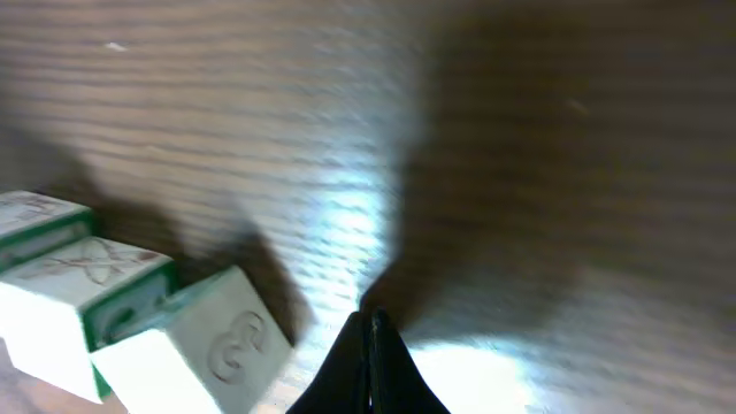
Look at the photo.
[request] What's the depth to the spot at pixel (96, 25)?
[reply] 92 mm
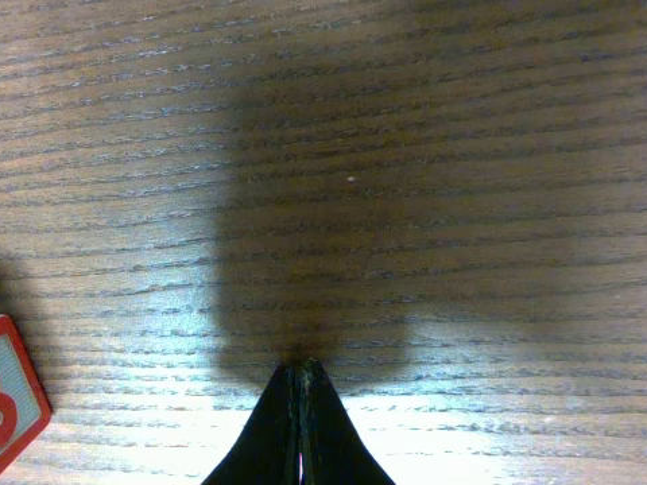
[request] What's the depth to the spot at pixel (128, 181)?
[reply] 88 mm
